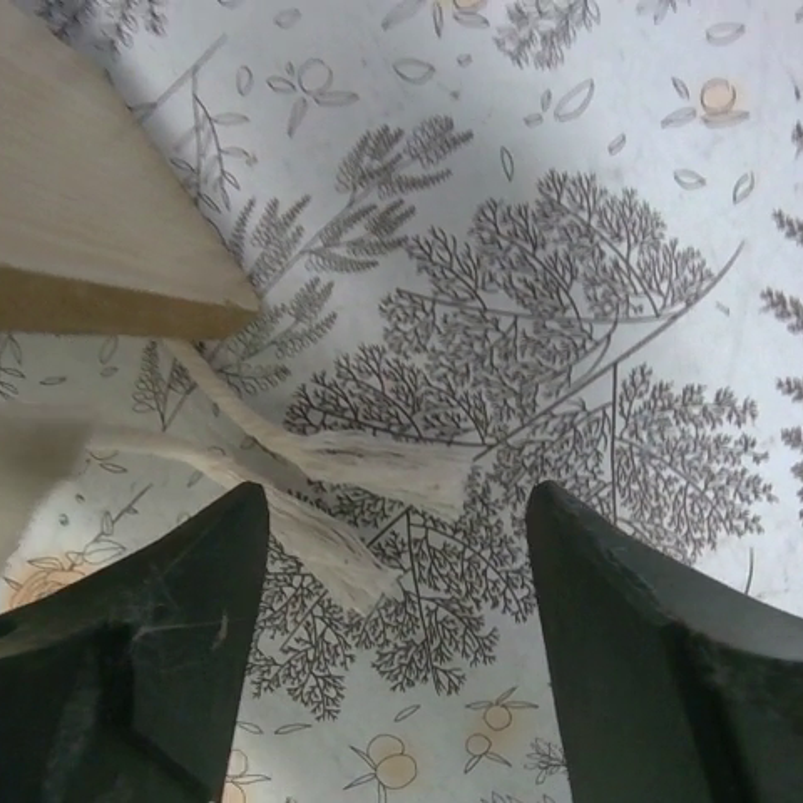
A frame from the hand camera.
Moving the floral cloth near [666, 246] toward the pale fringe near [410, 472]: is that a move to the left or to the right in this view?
left

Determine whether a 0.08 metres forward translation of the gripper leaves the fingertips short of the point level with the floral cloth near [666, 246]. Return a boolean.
False

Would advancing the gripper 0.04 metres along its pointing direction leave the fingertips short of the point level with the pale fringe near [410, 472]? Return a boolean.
False

